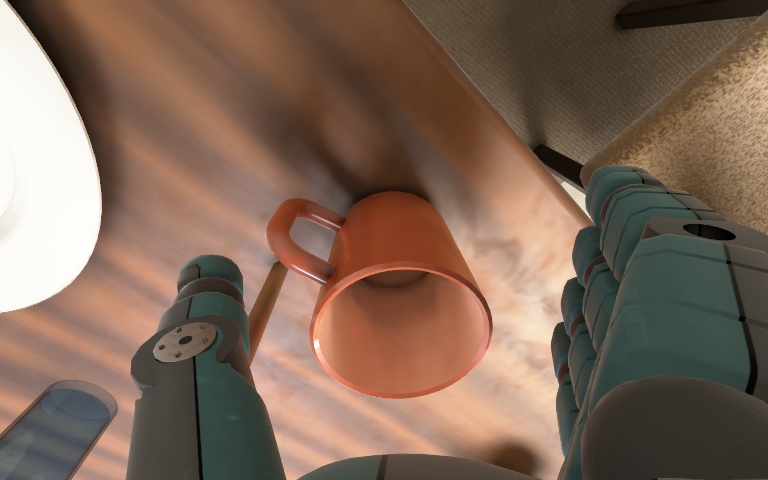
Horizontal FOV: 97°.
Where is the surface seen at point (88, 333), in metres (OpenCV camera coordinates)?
(-0.240, 0.076, 0.277)

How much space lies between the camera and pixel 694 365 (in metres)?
0.047

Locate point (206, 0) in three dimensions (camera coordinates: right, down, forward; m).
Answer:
(-0.091, -0.123, 0.174)

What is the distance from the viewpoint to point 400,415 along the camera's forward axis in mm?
338

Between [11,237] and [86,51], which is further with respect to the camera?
[11,237]

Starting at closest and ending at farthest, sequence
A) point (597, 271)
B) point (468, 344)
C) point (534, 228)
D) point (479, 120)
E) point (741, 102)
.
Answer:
point (597, 271), point (468, 344), point (479, 120), point (534, 228), point (741, 102)

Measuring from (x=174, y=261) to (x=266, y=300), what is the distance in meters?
0.090

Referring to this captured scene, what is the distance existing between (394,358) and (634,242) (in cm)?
13.9

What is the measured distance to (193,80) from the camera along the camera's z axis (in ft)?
0.629

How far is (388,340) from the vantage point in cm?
21.1

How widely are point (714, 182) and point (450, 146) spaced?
0.540 meters

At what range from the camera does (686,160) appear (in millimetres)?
491

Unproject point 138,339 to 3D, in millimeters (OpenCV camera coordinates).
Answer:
(-202, 82, 281)

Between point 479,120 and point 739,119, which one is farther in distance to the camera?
point 739,119

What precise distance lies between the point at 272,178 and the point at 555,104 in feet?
3.070

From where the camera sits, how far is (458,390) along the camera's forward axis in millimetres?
323

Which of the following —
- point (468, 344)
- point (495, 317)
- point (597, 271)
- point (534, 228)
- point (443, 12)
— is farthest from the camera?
point (443, 12)

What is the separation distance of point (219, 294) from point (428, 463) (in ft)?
0.409

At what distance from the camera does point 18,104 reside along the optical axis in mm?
181

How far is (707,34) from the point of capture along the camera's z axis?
2.784ft

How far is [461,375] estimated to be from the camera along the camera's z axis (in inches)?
6.81

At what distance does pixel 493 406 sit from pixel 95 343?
35.9cm

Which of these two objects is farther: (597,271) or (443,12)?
(443,12)
